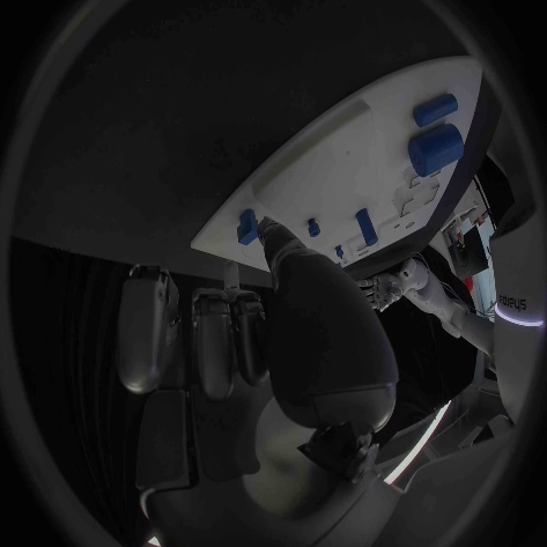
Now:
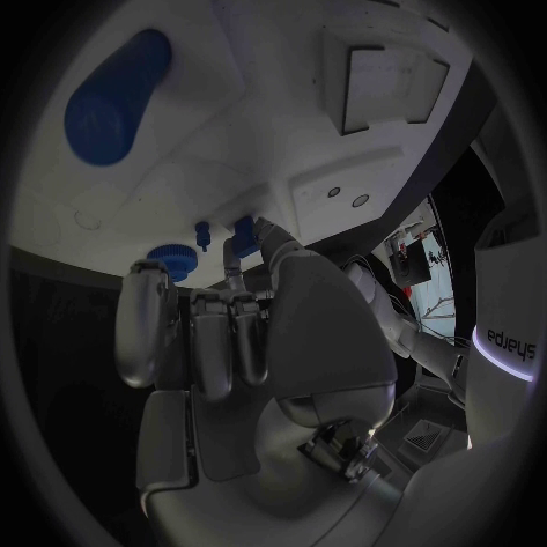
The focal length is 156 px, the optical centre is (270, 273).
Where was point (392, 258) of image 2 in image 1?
[451, 249]
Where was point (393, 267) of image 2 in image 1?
[453, 258]
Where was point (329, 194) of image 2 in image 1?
[394, 227]
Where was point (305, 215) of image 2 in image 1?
[383, 236]
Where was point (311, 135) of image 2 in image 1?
[388, 211]
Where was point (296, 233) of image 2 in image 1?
[376, 244]
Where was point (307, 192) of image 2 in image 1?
[385, 228]
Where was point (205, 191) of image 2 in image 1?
[348, 234]
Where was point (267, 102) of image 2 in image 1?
[377, 208]
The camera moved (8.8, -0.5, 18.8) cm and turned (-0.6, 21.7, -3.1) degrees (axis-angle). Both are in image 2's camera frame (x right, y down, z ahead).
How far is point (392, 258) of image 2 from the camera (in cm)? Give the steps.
Same point in image 1: (451, 249)
Lens distortion: too large to triangulate
Depth by eye ≈ 131.6 cm
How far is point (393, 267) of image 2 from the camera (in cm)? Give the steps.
Same point in image 1: (453, 258)
Lens distortion: too large to triangulate
Depth by eye ≈ 130.4 cm
